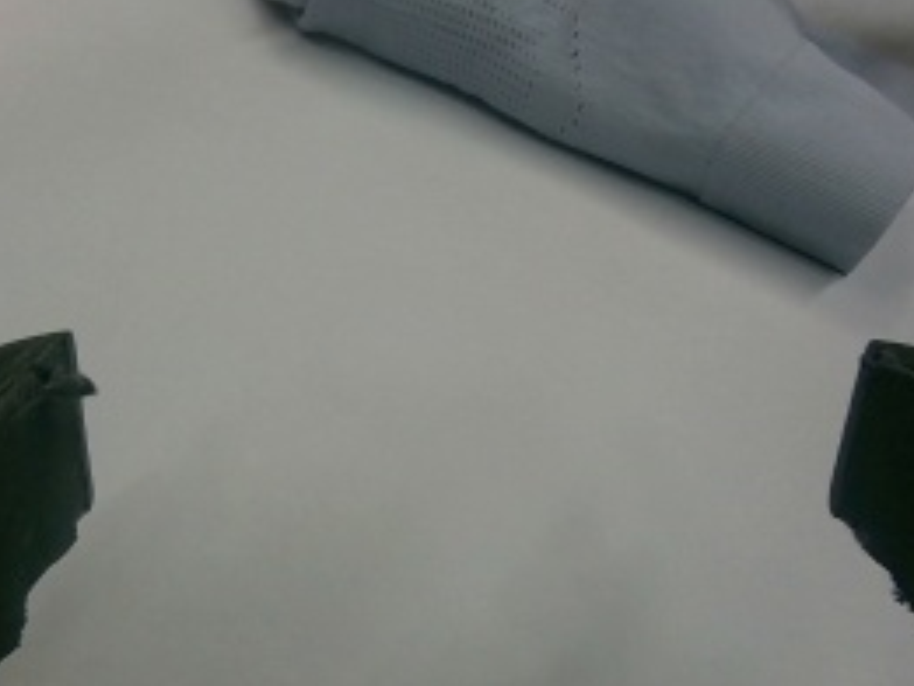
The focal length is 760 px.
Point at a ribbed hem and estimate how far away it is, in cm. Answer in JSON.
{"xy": [824, 152], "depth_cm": 23.6}
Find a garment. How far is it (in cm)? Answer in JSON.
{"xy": [586, 19], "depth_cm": 27.1}
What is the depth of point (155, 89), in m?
0.295
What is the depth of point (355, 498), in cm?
17.3
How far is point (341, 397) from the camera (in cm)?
19.4
